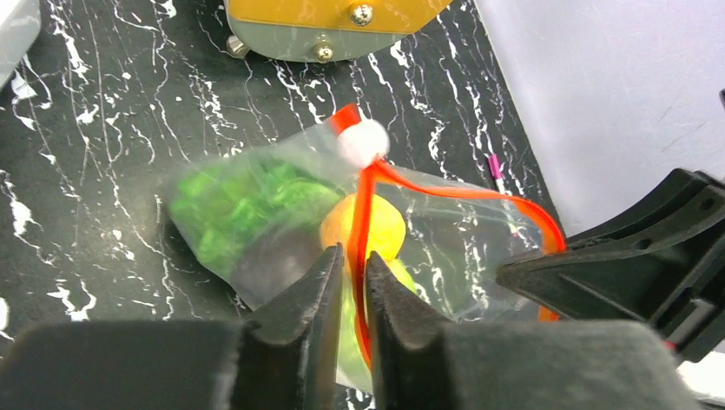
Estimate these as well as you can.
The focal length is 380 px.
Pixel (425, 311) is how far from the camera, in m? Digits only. 0.085
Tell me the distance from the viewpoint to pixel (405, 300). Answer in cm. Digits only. 9.2
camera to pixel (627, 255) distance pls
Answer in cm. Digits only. 20.3
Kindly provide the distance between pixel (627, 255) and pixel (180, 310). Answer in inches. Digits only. 13.9
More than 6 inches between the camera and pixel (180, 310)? yes
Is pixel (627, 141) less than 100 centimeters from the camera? yes
